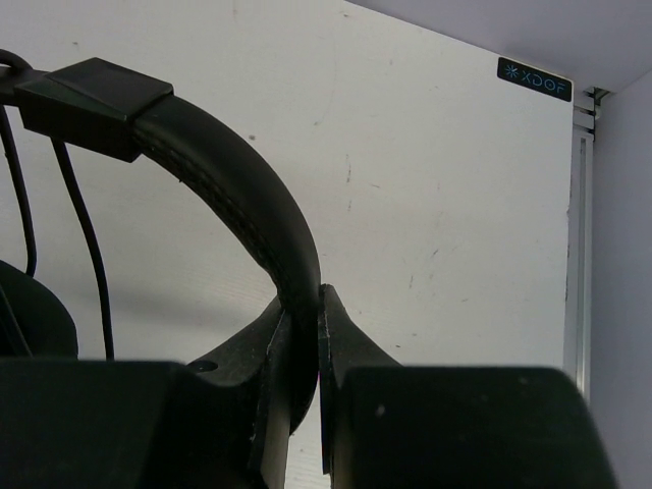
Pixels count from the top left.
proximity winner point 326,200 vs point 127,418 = point 127,418
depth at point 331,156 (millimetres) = 442
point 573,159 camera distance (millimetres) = 519
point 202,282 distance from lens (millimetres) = 385
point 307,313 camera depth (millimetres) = 107
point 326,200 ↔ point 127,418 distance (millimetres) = 402
